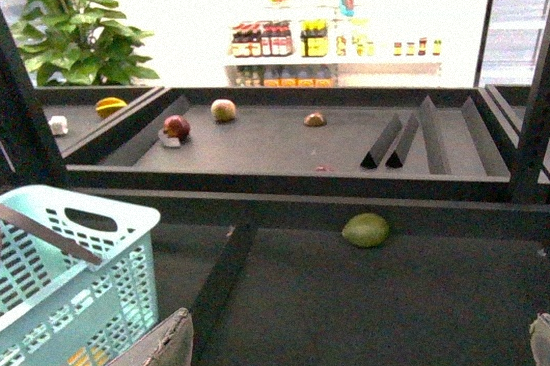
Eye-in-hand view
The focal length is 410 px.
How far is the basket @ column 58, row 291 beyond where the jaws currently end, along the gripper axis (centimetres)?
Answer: 23.4
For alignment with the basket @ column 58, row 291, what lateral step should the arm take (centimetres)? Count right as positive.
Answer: -26.6
